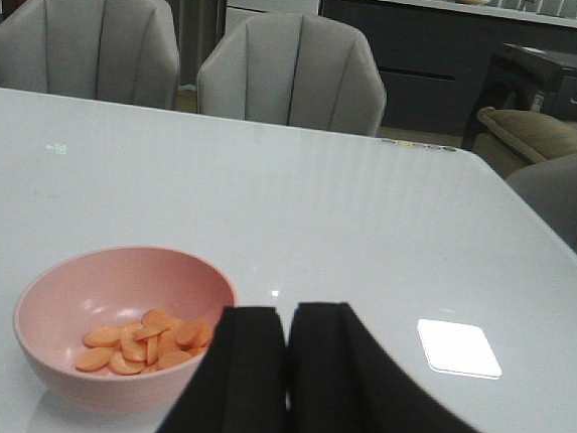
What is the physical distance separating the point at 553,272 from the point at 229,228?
0.36m

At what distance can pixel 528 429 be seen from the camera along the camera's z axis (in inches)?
13.73

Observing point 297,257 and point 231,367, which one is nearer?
point 231,367

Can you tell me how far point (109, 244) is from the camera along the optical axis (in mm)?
478

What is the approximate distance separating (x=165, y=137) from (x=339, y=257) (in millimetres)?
388

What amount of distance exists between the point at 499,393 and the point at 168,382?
24.7 cm

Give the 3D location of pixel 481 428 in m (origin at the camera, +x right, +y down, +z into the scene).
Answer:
(0.130, 0.143, 0.344)

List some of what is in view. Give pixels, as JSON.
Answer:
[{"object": "bowl", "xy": [78, 366]}]

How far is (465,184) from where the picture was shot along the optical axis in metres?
0.76

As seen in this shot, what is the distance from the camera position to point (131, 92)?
1.34 meters

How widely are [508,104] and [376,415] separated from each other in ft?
6.90

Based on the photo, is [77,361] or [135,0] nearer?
[77,361]

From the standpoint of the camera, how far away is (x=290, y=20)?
1.32 metres

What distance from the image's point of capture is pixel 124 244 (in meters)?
0.48

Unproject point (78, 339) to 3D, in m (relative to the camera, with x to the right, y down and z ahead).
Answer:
(-0.146, 0.085, 0.344)

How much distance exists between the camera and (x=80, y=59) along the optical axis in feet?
4.38

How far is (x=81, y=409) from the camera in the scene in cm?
30.7
